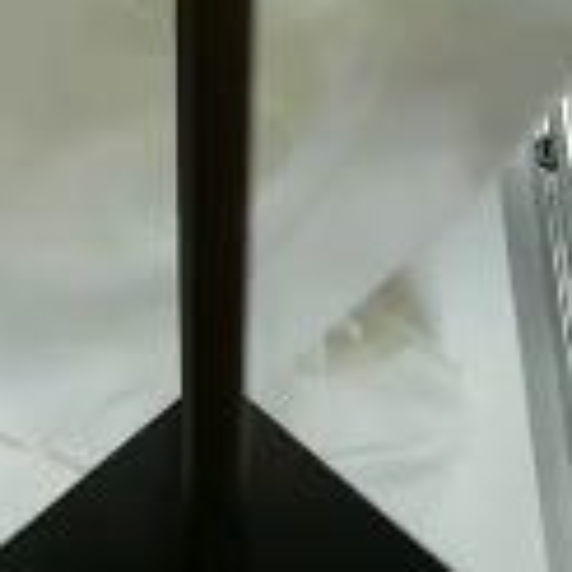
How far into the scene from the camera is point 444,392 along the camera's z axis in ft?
0.931

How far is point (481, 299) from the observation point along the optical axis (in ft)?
1.066

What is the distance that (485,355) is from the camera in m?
0.322

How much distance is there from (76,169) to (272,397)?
2.83 inches

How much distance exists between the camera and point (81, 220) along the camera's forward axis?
10.31 inches

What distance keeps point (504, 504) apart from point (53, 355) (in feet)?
0.450

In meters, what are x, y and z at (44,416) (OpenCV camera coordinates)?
(-0.055, 0.030, 0.253)

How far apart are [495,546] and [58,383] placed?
134 mm

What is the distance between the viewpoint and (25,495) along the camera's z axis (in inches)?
9.89

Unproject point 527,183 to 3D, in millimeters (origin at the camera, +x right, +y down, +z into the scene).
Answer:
(72, -31, 341)

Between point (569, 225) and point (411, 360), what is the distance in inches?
3.14

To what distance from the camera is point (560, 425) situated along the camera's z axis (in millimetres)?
327

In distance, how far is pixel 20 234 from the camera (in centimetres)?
25.5

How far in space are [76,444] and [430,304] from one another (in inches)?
4.20

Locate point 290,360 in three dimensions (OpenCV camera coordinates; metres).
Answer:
(0.001, 0.018, 0.277)

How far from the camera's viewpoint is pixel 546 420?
32.6 cm

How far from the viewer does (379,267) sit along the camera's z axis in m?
0.303
